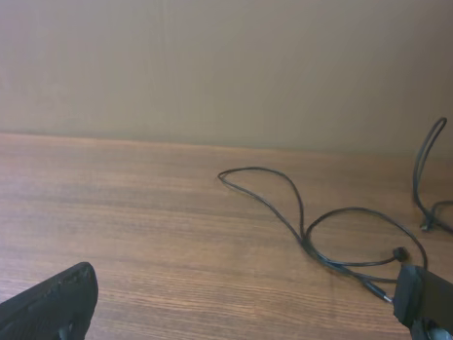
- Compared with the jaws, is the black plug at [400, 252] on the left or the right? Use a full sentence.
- With the gripper as reference, the black plug at [400, 252] sits to the right.
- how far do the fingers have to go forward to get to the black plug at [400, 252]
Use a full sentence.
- Counting only the direction the gripper points, the black plug at [400, 252] is ahead of the jaw tips by 21.6cm.
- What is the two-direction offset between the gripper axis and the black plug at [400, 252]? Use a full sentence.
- In the gripper's frame, pointing the fingers straight at the black plug at [400, 252] calls for a shift of 17.1cm right and 17.2cm down.
